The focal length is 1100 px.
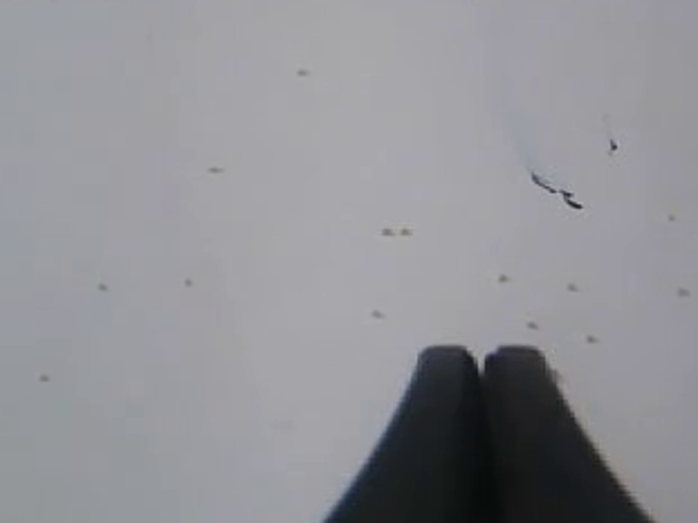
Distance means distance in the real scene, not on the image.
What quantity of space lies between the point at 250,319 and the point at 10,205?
2.84 inches

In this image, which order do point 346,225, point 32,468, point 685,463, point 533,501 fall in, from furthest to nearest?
point 32,468 → point 346,225 → point 685,463 → point 533,501

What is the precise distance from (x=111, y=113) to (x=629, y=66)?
0.432 ft

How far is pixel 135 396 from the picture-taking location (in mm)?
291

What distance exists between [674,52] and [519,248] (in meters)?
0.06

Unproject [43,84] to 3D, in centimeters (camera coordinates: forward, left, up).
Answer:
(29.3, 7.9, 4.6)

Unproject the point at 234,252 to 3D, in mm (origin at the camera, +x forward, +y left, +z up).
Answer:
(280, 28, 2)

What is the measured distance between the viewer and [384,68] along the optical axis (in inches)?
10.40

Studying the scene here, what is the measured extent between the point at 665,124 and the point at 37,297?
165 mm

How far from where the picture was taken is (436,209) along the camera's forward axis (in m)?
0.26

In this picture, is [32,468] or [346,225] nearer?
[346,225]

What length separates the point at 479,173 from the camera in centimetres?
25.9

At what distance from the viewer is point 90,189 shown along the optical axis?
0.955ft

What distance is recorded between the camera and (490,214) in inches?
10.19

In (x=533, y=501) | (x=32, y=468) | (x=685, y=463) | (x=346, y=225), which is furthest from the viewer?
(x=32, y=468)

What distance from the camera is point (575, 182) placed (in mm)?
252

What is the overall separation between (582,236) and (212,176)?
94 mm

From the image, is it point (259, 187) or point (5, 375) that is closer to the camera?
point (259, 187)

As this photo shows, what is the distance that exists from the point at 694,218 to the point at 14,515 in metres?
0.19

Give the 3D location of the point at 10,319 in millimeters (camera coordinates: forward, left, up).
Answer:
(301, 87, -14)

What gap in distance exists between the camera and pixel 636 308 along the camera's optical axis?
25.0 cm

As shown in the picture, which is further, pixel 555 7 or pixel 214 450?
pixel 214 450

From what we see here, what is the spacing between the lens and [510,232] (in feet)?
0.85
